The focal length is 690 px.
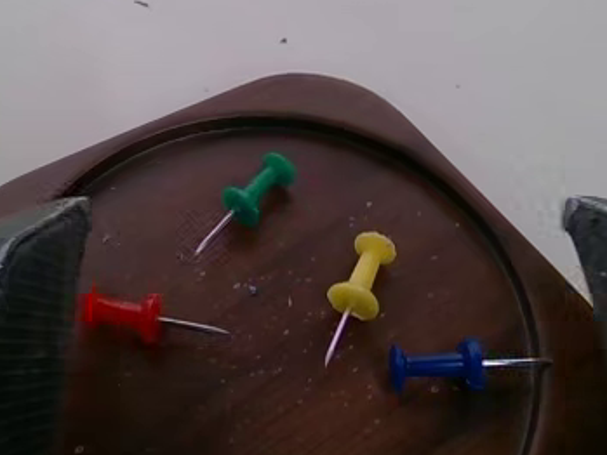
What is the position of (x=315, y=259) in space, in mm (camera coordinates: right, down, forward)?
(2, 6, 126)

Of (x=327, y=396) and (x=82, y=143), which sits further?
(x=82, y=143)

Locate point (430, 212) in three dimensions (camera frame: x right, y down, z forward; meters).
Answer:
(0.024, -0.003, 0.134)

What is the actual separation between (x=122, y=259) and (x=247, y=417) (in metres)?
0.036

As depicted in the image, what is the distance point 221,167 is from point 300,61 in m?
0.046

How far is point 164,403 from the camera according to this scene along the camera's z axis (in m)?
0.107

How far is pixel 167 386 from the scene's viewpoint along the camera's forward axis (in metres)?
0.109

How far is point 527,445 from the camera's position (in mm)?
106

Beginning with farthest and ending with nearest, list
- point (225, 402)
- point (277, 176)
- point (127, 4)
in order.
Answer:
1. point (127, 4)
2. point (277, 176)
3. point (225, 402)

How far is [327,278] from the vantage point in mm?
124

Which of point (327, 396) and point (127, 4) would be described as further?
point (127, 4)

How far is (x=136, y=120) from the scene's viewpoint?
0.505 feet

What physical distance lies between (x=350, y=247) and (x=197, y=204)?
0.098 ft

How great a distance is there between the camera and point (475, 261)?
12.8 cm

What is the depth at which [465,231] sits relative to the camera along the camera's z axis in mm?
132

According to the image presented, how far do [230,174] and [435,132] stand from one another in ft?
0.179

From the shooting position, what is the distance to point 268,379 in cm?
11.2

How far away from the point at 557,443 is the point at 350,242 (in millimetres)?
46

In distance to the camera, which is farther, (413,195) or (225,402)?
(413,195)

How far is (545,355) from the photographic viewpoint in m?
0.114

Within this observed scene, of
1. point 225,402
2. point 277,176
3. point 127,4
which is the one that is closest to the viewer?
point 225,402

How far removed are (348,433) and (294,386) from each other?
0.43 inches

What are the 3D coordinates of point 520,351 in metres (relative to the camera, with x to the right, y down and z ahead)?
(0.035, 0.020, 0.117)
